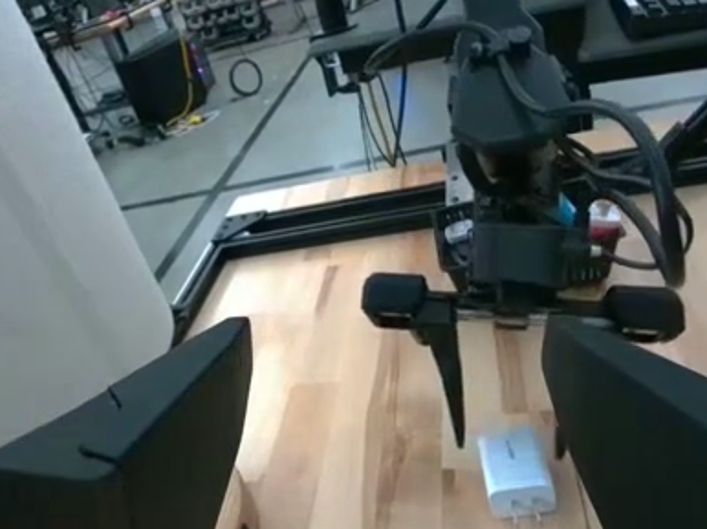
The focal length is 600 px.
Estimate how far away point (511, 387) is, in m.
0.445
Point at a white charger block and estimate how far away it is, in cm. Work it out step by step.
Location: (519, 484)
Edge pixels: (486, 481), (546, 467)
Apparent size = √((546 − 486)² + (481 − 467)²) = 62 px
Actual size ≈ 3.7 cm
Depth = focal length × actual size / apparent size = 600 × 3.7 / 62 = 35.8 cm
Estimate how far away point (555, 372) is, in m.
0.101
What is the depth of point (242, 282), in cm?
68.5
